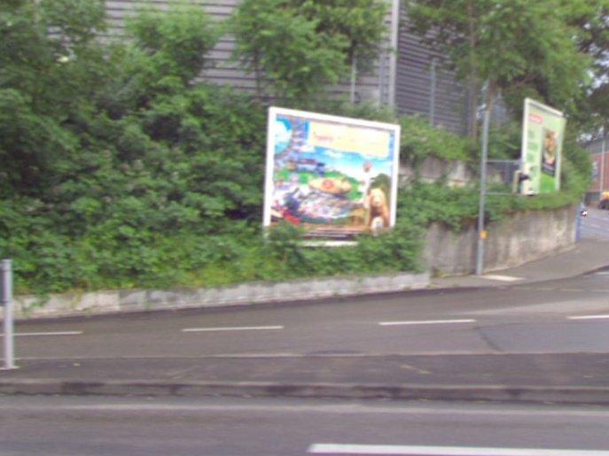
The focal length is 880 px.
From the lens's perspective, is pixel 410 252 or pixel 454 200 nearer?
pixel 410 252

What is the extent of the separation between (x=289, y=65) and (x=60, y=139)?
6.24m

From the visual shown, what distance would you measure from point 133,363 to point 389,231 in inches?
436

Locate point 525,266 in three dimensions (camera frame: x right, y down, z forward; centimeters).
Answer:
(665, 114, 2606)

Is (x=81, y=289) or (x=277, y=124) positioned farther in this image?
(x=277, y=124)

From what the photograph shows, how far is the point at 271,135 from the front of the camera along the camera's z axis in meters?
18.6

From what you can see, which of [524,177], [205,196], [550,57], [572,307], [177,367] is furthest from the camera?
[550,57]

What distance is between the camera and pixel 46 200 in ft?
59.0

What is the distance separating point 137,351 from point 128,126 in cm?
1078

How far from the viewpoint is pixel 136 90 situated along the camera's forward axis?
20478mm

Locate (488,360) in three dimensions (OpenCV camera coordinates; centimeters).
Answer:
(195, 137, 922)

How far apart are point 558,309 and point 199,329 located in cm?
649

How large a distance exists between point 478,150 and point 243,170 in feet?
35.7

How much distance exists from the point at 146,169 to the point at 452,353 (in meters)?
10.8

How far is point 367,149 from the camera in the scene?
20.3 metres

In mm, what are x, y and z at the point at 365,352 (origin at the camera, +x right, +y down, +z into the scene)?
(782, 1526, 11071)

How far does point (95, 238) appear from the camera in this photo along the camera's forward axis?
17125mm

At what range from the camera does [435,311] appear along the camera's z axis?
16.7 m

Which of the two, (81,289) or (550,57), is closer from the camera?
(81,289)

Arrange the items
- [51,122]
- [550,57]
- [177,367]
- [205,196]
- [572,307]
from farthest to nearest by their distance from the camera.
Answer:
[550,57], [205,196], [51,122], [572,307], [177,367]

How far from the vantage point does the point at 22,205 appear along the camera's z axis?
17947mm

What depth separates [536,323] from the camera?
13.9m

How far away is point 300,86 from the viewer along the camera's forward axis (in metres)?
20.9
